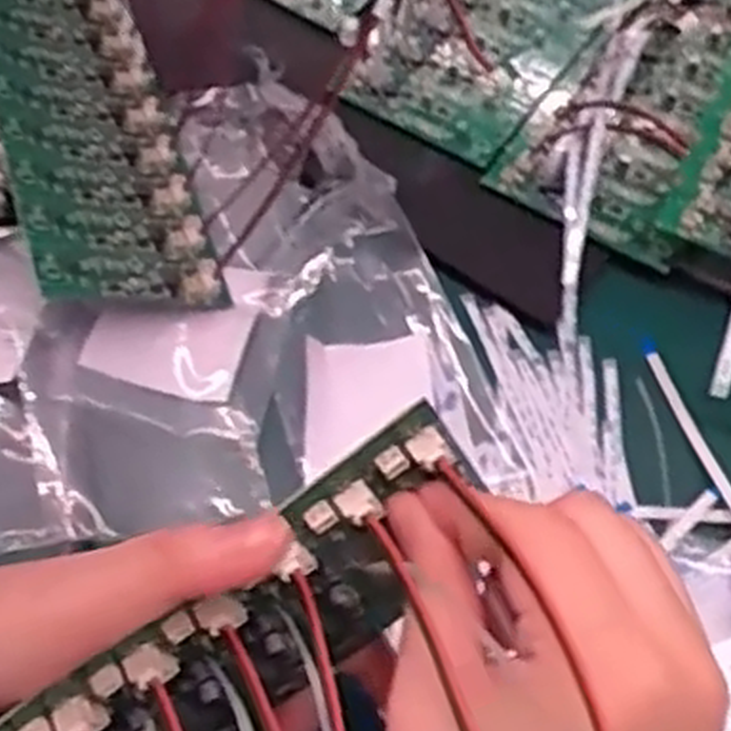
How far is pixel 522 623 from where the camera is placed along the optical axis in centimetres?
22.8

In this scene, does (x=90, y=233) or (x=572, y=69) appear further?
(x=572, y=69)

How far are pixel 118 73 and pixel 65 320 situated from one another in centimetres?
12.6

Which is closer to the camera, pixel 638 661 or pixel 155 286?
pixel 638 661

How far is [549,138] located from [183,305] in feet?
0.541

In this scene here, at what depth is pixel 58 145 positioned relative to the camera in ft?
1.403

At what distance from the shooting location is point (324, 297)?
0.428 m

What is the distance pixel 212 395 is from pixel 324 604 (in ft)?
0.460

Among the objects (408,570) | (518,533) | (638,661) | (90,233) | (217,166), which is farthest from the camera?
(217,166)

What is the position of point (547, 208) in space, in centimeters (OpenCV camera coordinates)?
(7.5, -6.5, 44.9)

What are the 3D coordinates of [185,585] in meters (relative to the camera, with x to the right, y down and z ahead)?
(-0.041, 0.050, 0.242)

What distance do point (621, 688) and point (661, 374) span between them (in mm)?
227

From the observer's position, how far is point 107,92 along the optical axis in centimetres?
46.4

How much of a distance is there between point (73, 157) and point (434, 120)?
0.156m

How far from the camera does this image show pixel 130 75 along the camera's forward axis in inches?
18.61

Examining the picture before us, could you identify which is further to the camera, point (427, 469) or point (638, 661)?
point (427, 469)

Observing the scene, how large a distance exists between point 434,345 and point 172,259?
0.362ft

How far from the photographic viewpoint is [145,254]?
16.59 inches

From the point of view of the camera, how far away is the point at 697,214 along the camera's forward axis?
413 mm

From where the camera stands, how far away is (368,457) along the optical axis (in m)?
0.264

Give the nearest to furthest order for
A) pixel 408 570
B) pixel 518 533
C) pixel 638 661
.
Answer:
pixel 638 661, pixel 518 533, pixel 408 570

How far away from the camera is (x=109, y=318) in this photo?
41.8 cm

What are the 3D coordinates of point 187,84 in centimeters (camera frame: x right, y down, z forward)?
(-7.9, -12.5, 47.3)
